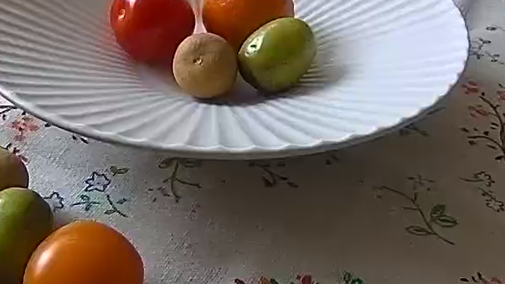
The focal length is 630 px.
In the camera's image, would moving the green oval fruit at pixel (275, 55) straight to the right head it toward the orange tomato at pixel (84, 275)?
No
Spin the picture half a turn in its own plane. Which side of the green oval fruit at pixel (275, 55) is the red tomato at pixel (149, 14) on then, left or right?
Right
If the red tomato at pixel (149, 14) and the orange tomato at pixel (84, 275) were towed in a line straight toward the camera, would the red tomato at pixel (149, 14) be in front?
No
